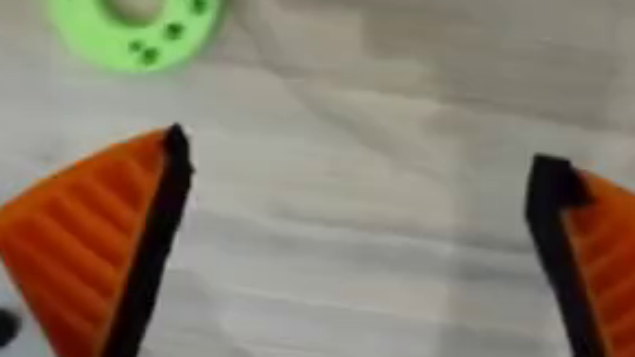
(1) How far away from the viewer does pixel (358, 65) sit?
Solution: 44.1 cm
(2) How far away from the viewer does pixel (483, 300) sit?
Solution: 50.8 cm
(3) How far away from the viewer does pixel (278, 283) sit?
Solution: 50.6 cm
(4) How far away from the viewer does pixel (459, 219) sit?
Solution: 48.3 cm
(5) How far away from the viewer does pixel (492, 109) sit?
Solution: 45.1 cm
(6) How far away from the viewer does pixel (539, 146) sit?
Solution: 46.0 cm
